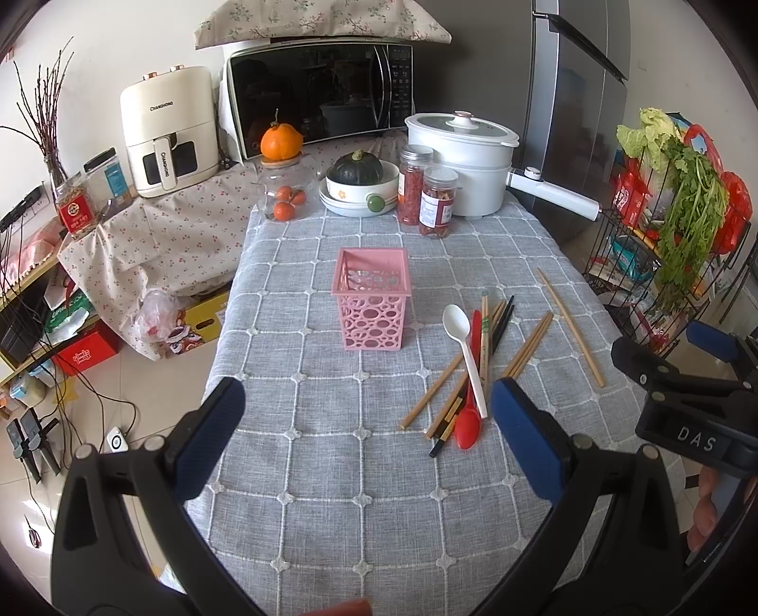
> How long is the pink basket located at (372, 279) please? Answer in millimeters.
about 116 millimeters
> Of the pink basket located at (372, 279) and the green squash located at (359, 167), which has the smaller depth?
the pink basket
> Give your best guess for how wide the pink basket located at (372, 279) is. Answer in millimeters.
about 67 millimeters
